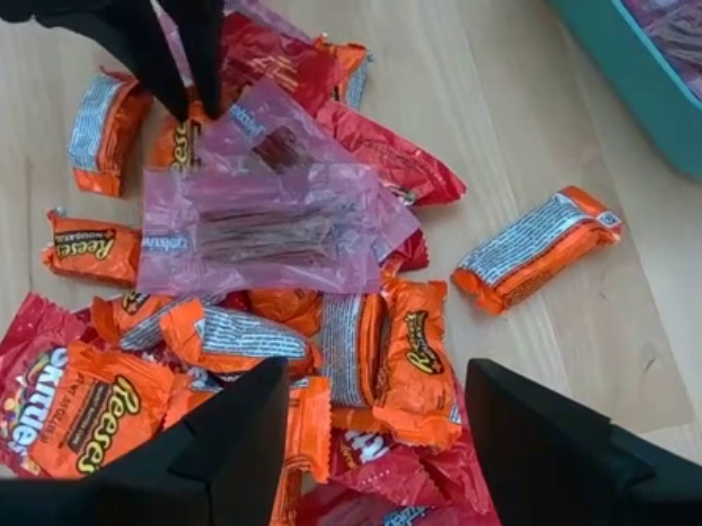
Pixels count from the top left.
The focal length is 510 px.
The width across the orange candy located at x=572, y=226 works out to 30 millimeters.
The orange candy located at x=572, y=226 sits 226 millimeters from the camera.
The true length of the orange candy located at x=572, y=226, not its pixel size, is 75 millimeters.
